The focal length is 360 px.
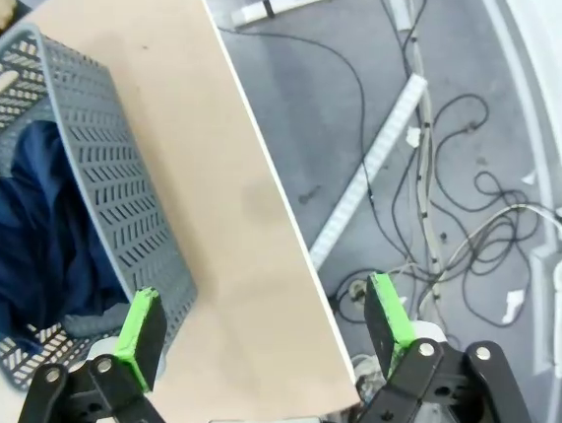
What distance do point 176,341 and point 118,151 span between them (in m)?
0.216

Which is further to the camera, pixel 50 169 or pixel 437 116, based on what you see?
pixel 437 116

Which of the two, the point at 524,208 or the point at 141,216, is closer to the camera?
the point at 141,216

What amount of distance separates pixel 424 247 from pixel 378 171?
33.4cm

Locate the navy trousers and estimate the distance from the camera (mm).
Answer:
[27, 251], 242 mm

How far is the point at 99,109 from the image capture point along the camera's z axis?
0.917 feet

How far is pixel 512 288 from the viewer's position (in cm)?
124.5

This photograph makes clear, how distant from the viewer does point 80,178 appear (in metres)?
0.216

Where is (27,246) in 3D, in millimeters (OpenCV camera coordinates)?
(-210, 29, 245)

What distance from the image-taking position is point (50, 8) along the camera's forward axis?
0.314m

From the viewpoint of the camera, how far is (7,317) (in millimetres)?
201

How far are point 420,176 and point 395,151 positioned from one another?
12.8 centimetres

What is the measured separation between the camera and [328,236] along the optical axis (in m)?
1.264

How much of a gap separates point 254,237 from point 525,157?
1282mm

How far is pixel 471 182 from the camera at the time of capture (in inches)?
46.90

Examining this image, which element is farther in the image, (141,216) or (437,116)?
(437,116)

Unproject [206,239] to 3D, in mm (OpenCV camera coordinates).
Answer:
(-74, 27, 349)

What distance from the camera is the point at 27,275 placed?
0.234 meters
